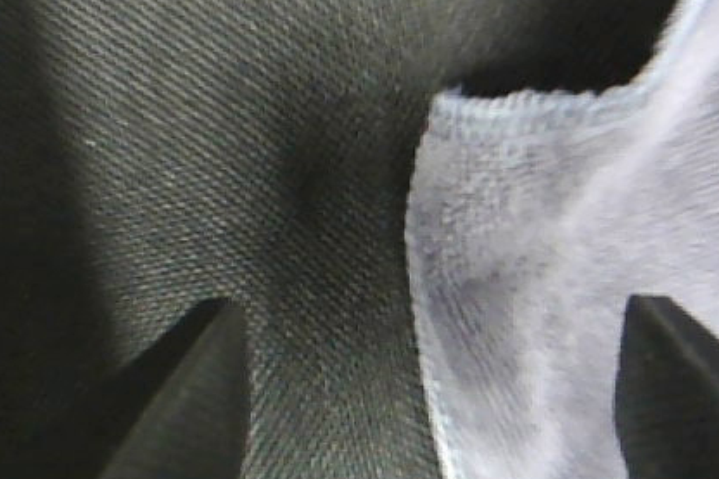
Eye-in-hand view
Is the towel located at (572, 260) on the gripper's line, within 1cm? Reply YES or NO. NO
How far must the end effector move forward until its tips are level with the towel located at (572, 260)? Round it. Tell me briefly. 3cm ahead.
